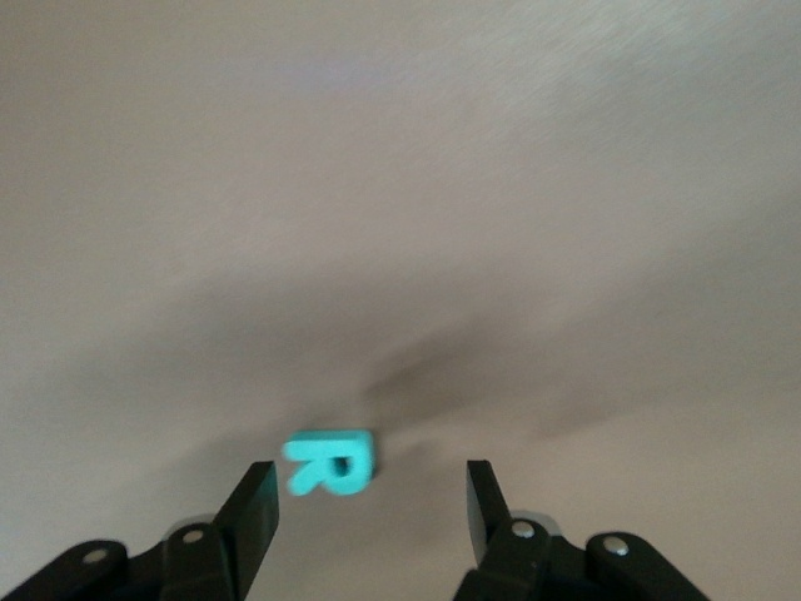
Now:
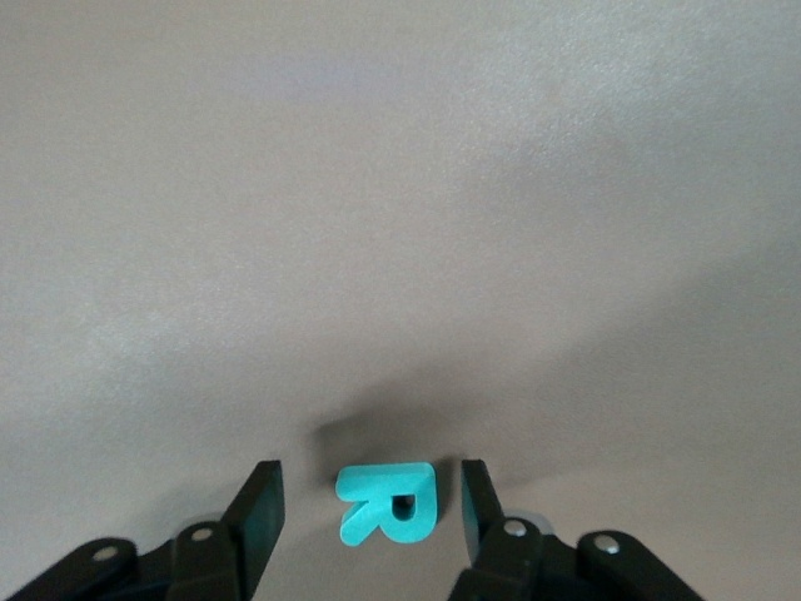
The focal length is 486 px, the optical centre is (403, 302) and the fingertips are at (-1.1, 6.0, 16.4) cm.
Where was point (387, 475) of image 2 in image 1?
[330, 440]
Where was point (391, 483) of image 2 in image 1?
[332, 447]
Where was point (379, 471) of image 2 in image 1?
[322, 437]
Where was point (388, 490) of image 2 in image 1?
[330, 452]
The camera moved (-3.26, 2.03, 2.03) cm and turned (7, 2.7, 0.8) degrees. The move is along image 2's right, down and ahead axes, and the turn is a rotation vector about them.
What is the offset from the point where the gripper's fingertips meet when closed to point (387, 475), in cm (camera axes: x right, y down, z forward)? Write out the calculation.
Same point in image 1: (330, 440)
Lens distortion: small
Without the rotation = (330, 440) rotated by (-7, -2.7, -0.8) degrees = (305, 510)
Disparity in x = 305 - 387 = -82 px
Pixels from centre = 305 - 403 = -98 px
Depth = (focal length * move right - pixels from centre * move ahead) / disparity = (486 * (-3.26) - (-98) * 2.03) / (-82) = (-1584.36 - (-198.94)) / (-82) = -1385.42 / (-82) = 16.9 cm
Right of the camera = (x - centre x) * depth / focal length = (387 - 403) * 16.9 / 486 = -0.6 cm
Down from the camera = (y - centre y) * depth / focal length = (475 - 302) * 16.9 / 486 = 6.0 cm
Offset = (right, down, depth) - fingertips = (-0.6, 6.0, 16.9) - (-1.1, 6.0, 16.4) = (0.5, 0.0, 0.5) cm
Between the fingers? yes
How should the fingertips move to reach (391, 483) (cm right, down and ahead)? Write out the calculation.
Same point in image 1: (332, 447)
Lens distortion: small
Without the rotation = (332, 447) rotated by (-7, -2.7, -0.8) degrees = (307, 517)
Disparity in x = 307 - 391 = -84 px
Pixels from centre = 307 - 403 = -96 px
Depth = (focal length * move right - pixels from centre * move ahead) / disparity = (486 * (-3.26) - (-96) * 2.03) / (-84) = (-1584.36 - (-194.88)) / (-84) = -1389.48 / (-84) = 16.5 cm
Right of the camera = (x - centre x) * depth / focal length = (391 - 403) * 16.5 / 486 = -0.4 cm
Down from the camera = (y - centre y) * depth / focal length = (483 - 302) * 16.5 / 486 = 6.1 cm
Offset = (right, down, depth) - fingertips = (-0.4, 6.1, 16.5) - (-1.1, 6.0, 16.4) = (0.7, 0.1, 0.1) cm
Between the fingers? yes
